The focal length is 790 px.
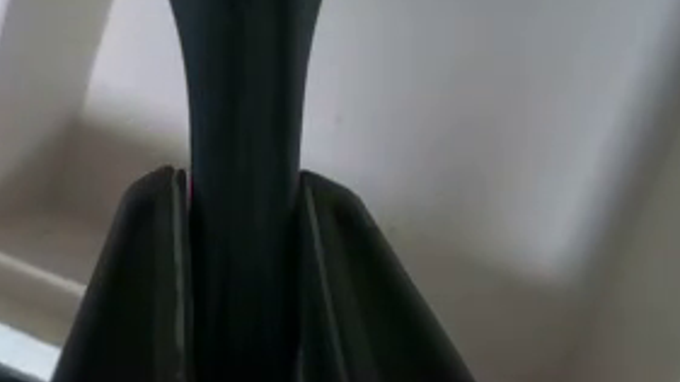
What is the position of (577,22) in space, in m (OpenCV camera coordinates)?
(0.130, -0.095, 0.485)

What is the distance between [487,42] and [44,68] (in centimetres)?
25.6

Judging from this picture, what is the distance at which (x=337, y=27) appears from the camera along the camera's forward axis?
49.2 centimetres

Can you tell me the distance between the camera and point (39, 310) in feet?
1.171

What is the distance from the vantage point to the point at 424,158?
0.501m

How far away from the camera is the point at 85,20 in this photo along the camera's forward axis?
17.77 inches

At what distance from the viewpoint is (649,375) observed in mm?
383

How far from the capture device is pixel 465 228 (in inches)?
19.93

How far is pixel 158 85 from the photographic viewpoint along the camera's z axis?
0.498m

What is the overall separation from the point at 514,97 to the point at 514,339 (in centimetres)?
14.7

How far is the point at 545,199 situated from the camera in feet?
1.647

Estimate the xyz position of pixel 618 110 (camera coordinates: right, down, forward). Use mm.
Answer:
(154, -46, 491)

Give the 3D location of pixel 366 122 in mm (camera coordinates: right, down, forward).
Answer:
(14, -42, 500)

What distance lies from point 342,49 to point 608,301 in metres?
0.208

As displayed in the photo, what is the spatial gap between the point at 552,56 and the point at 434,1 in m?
0.074

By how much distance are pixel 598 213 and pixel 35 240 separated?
0.326 meters

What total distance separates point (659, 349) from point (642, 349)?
0.67 inches

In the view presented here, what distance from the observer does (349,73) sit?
496 millimetres
